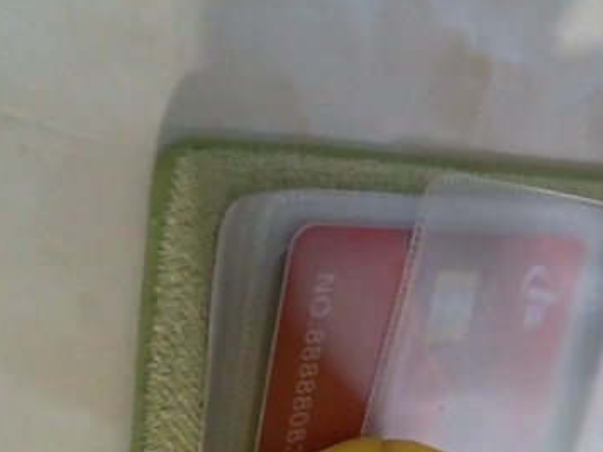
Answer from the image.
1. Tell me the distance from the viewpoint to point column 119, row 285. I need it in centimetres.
7.5 cm
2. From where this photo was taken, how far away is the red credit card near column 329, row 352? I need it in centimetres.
8.6 cm
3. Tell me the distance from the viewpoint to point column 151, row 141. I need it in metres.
0.072 m
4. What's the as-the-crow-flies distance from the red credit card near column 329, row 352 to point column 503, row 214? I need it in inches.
1.3 in
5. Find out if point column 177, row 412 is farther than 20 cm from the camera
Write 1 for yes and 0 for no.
0
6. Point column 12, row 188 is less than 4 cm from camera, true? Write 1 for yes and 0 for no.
0
